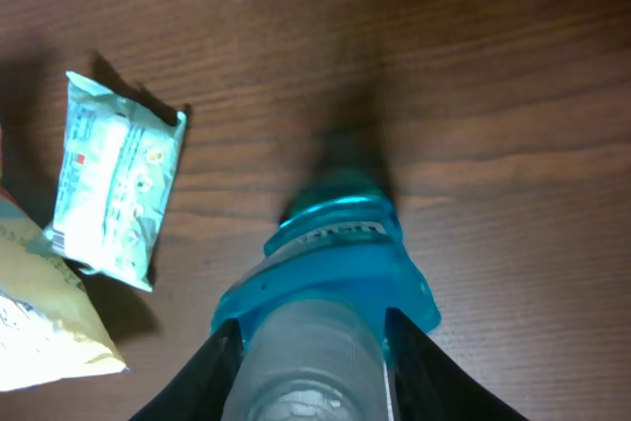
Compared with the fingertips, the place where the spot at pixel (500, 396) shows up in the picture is lower.
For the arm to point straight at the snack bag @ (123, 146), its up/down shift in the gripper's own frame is 1.2 cm up.
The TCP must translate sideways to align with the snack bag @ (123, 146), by 10.7 cm left.
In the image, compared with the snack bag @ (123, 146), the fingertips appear lower.
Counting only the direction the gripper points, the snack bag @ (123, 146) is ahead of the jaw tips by 14.6 cm.
